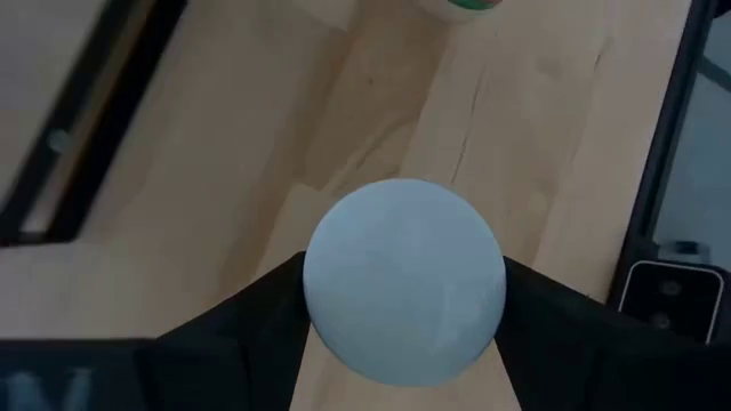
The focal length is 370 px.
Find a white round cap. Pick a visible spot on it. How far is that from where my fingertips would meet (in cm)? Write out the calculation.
Where the fingertips would meet: at (402, 273), depth ≈ 11.0 cm
White round cap: at (404, 266), depth ≈ 8.6 cm
Forward = object depth - fingertip depth = 8.6 - 11.0 = -2.4 cm
Right of the fingertips ≈ -0.2 cm
Down from the fingertips ≈ -0.6 cm
Total distance = sqrt(forward^2 + right^2 + down^2) = sqrt((-2.4)^2 + (-0.2)^2 + (-0.6)^2) = 2.5 cm
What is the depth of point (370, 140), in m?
0.186
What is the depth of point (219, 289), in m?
0.165
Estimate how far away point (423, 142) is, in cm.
19.4
